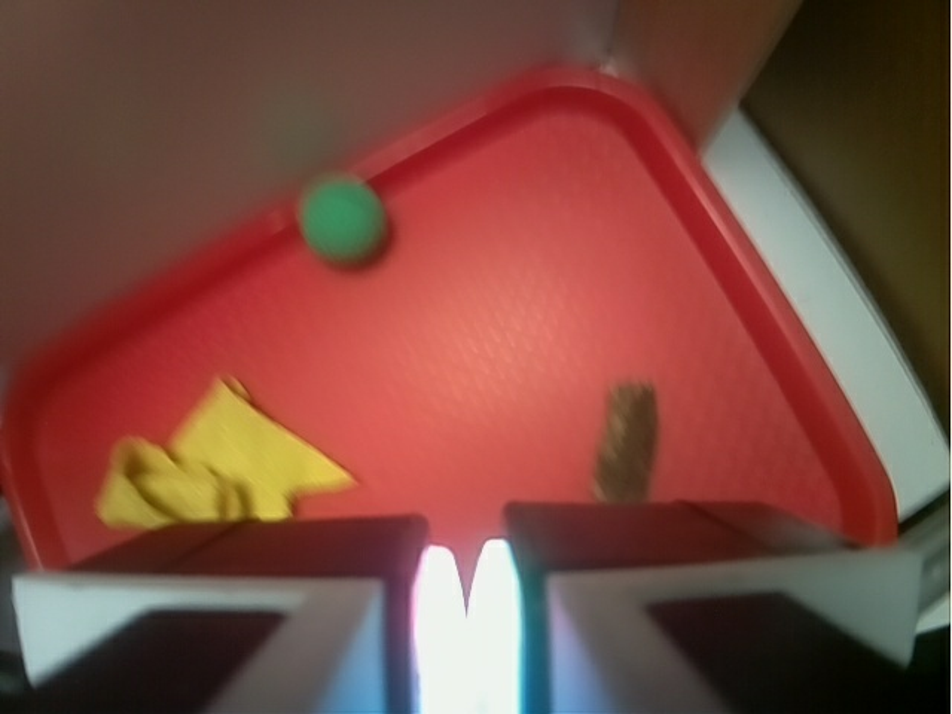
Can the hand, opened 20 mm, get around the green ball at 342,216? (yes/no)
no
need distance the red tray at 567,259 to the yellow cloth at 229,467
roughly 186 mm
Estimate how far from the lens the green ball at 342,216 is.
roughly 212 mm
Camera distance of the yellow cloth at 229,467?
roughly 227 mm
